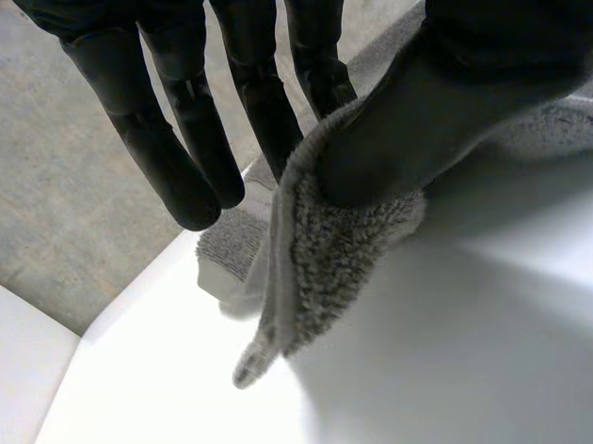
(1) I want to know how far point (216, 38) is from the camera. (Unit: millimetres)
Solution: The depth of point (216, 38) is 603 millimetres.
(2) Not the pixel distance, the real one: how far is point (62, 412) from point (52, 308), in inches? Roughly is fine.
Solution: Going straight from point (62, 412) to point (52, 308) covers 10 inches.
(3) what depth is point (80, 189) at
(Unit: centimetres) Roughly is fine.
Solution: The camera sees point (80, 189) at a depth of 58 centimetres.
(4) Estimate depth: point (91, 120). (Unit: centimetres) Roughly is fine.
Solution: The camera sees point (91, 120) at a depth of 57 centimetres.
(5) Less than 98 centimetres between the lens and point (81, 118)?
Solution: Yes.
